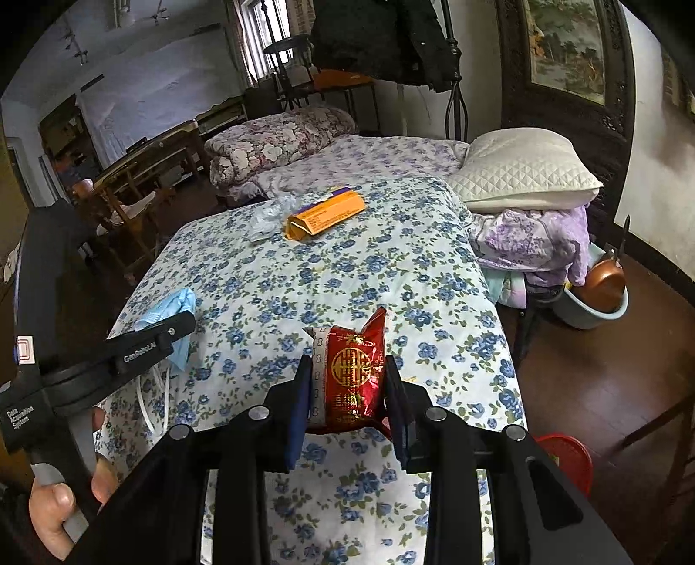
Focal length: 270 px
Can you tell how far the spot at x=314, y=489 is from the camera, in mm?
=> Approx. 130 millimetres.
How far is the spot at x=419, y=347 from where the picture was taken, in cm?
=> Approx. 19.2 centimetres.
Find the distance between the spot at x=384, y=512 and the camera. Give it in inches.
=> Approx. 4.5 inches.
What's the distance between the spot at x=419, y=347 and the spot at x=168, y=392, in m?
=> Approx. 0.232 metres.
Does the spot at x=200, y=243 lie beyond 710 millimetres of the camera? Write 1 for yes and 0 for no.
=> 0
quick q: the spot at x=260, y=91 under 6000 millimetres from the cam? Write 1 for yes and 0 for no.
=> 1
